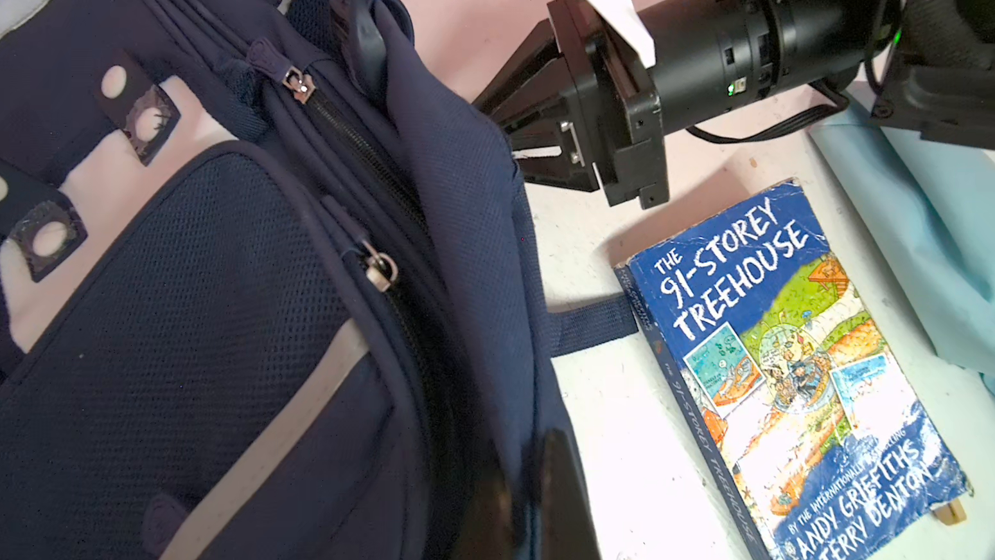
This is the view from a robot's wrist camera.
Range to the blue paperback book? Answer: 25.0 cm
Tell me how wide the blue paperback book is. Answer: 13.3 cm
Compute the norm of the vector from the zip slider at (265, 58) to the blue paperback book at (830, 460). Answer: 35.2 cm
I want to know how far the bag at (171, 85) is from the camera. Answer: 18.7 cm
